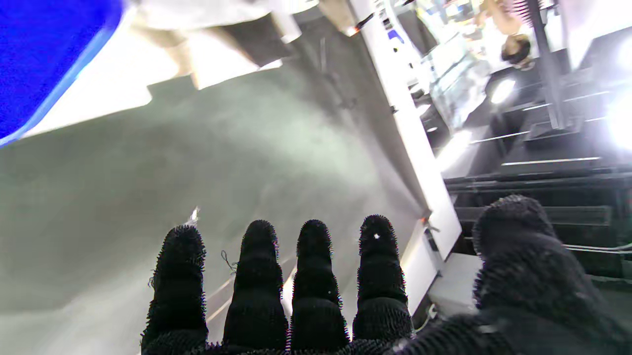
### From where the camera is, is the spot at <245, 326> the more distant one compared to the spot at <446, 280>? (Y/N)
N

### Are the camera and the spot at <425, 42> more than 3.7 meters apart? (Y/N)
N

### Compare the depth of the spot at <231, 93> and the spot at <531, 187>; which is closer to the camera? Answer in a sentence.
Looking at the spot at <231, 93> and the spot at <531, 187>, what sits nearer the lens is the spot at <231, 93>.

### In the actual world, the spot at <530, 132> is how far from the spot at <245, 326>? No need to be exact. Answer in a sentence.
The real-world distance between the spot at <530, 132> and the spot at <245, 326> is approximately 4.9 meters.

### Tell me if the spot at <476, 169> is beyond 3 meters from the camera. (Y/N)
Y

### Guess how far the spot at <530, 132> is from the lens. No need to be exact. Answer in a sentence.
As far as I can tell, the spot at <530, 132> is 3.8 meters from the camera.

